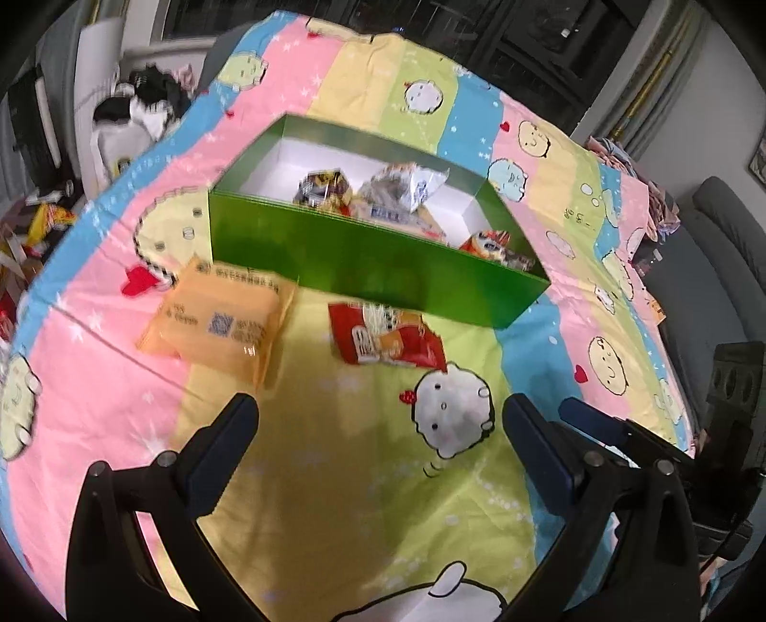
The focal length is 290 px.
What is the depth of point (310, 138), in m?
0.30
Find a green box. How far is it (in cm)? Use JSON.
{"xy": [259, 229], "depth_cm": 17.1}
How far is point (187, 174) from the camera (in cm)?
23.8
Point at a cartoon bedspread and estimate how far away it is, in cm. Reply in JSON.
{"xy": [344, 515], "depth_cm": 13.4}
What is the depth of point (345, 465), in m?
0.15
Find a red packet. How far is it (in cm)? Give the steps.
Position in the image: (371, 333)
Opposite edges: (332, 331), (440, 339)
Size in pixels = sqrt((440 - 332)^2 + (339 - 331)^2) = 108 px
Actual size ≈ 7.9 cm
Depth = focal length * actual size / size in pixels = 290 * 7.9 / 108 = 21.2 cm
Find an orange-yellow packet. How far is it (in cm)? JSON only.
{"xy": [221, 316], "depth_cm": 15.2}
